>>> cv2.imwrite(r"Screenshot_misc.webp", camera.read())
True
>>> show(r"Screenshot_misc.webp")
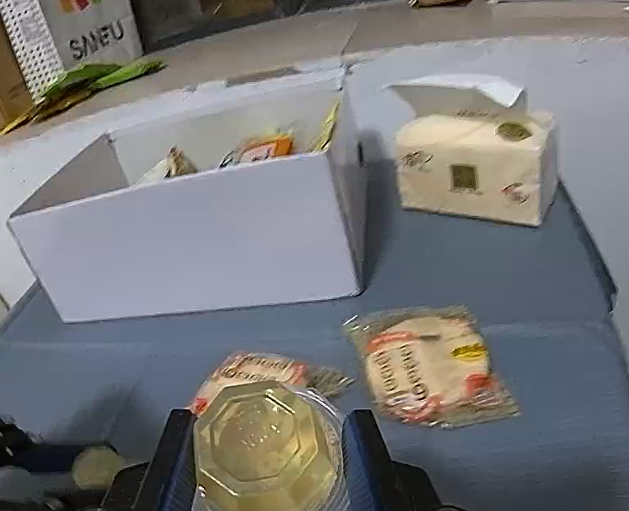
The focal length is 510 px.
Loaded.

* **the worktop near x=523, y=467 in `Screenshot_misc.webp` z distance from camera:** 9.1 in
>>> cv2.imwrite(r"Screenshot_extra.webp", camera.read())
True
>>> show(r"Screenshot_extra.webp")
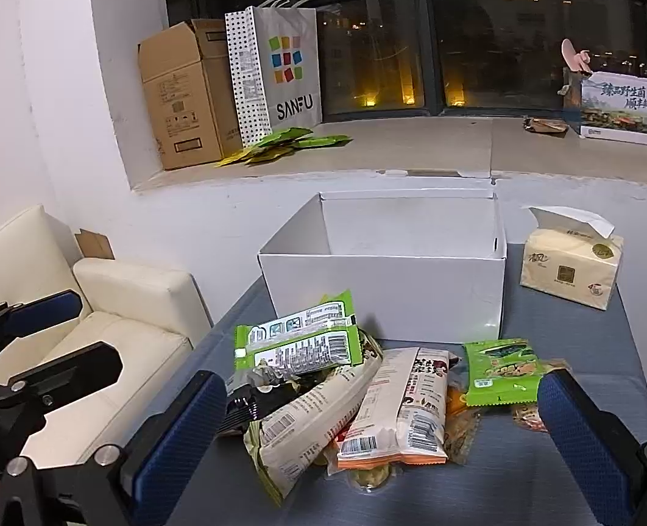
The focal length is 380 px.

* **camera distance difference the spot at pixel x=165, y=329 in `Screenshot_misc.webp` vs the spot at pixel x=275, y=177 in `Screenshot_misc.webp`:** 2.7 in
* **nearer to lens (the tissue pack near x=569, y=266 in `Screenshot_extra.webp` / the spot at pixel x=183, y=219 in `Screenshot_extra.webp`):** the tissue pack near x=569, y=266 in `Screenshot_extra.webp`
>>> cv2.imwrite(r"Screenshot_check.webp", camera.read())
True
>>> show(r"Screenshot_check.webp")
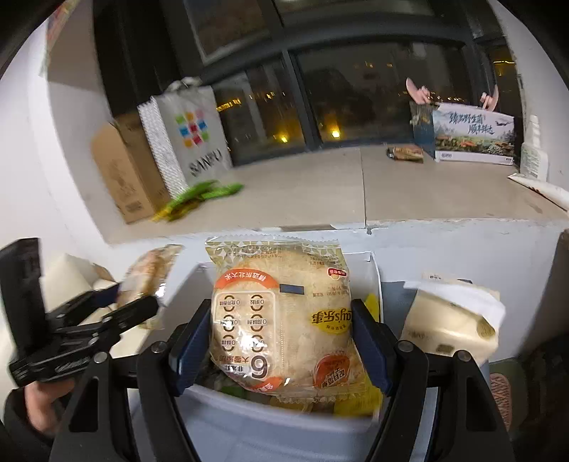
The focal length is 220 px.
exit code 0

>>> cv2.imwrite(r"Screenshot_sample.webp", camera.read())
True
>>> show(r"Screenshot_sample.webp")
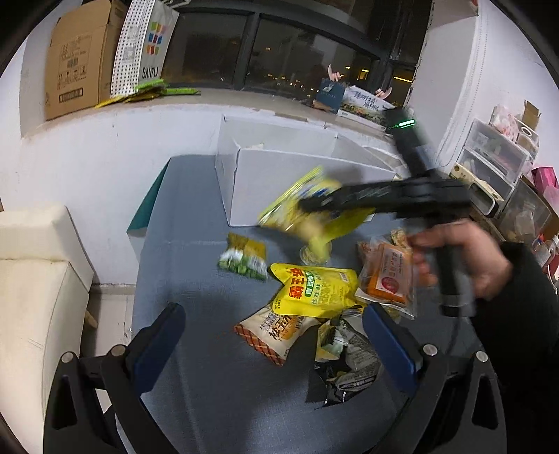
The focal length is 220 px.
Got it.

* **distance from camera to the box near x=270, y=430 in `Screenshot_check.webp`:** 8.1 in
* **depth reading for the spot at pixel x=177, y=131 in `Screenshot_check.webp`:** 24.4 in
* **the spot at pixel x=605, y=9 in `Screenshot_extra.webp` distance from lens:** 24.7 in
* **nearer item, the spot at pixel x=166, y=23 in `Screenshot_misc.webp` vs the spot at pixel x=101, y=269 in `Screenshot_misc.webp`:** the spot at pixel x=101, y=269 in `Screenshot_misc.webp`
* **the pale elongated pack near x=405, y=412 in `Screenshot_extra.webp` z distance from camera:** 9.6 in
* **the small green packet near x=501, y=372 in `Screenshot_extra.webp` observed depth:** 11.6 in
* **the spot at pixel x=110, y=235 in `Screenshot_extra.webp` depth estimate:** 43.1 in
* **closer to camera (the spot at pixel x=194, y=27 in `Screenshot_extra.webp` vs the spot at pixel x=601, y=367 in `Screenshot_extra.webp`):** the spot at pixel x=601, y=367 in `Screenshot_extra.webp`
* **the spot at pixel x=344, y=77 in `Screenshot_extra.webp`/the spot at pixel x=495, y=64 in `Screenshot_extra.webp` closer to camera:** the spot at pixel x=495, y=64 in `Screenshot_extra.webp`
